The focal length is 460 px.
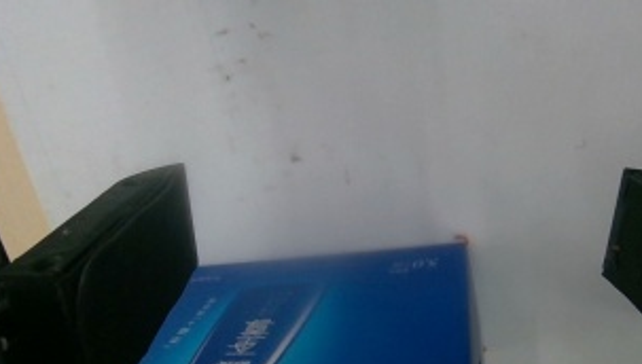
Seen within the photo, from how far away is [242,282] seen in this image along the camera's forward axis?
0.35 metres

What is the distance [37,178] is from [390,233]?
1.024 ft

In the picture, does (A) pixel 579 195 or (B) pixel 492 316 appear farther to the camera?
(B) pixel 492 316

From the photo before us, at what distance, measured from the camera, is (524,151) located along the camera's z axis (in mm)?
300

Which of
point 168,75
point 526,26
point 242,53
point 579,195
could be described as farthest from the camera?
point 168,75

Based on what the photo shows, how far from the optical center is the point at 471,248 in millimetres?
332

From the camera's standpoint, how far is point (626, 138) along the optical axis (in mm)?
280

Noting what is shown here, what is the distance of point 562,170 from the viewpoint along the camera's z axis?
297 mm

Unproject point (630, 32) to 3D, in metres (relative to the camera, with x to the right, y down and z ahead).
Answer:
(0.187, -0.090, 0.261)

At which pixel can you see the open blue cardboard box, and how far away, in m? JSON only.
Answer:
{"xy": [329, 337], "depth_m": 0.256}

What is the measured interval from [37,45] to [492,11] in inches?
13.55

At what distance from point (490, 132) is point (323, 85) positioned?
0.391 feet

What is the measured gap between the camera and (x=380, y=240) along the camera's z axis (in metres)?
0.35

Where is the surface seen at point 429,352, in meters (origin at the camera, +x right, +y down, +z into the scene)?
(0.053, 0.084, 0.225)

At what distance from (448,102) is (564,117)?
0.07m

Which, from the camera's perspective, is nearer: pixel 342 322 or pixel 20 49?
pixel 342 322

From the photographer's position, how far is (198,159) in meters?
0.37

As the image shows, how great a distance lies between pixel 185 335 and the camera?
0.962ft
